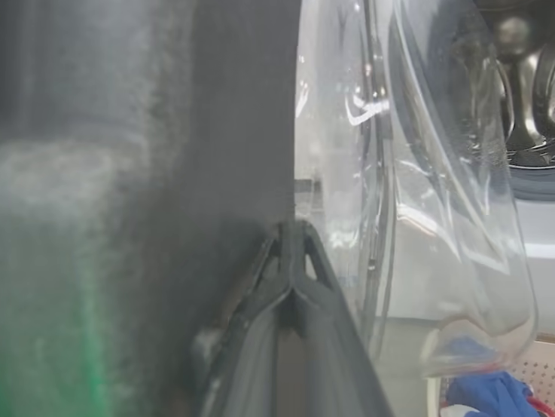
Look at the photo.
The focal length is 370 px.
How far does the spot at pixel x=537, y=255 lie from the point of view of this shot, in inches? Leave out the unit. 19.6
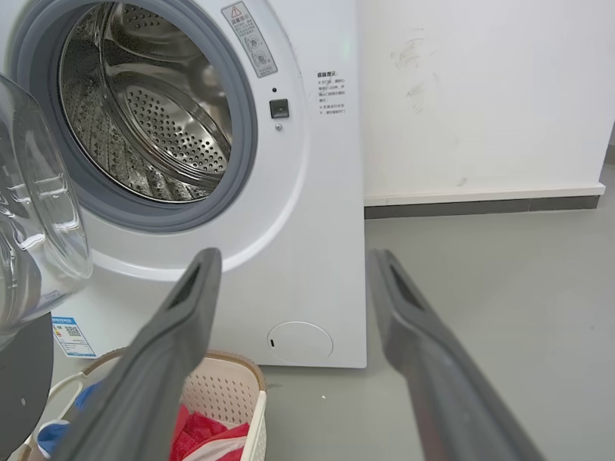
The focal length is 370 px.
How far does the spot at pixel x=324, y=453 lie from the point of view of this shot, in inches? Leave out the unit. 22.6
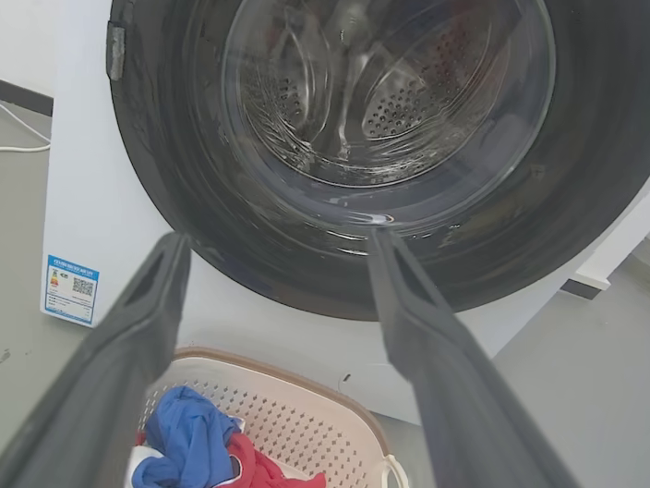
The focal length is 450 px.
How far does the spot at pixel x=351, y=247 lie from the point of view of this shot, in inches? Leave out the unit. 19.7
